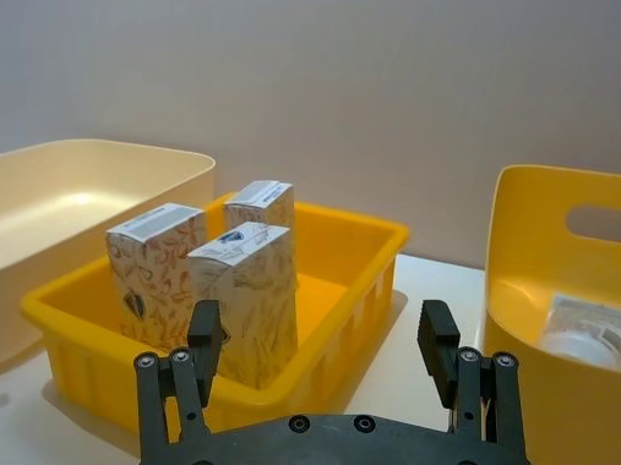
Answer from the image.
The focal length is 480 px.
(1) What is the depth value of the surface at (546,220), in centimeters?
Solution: 43.6
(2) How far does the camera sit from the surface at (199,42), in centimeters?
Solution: 52.1
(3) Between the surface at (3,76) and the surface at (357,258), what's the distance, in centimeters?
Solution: 58.3
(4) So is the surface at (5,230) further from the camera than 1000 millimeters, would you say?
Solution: no
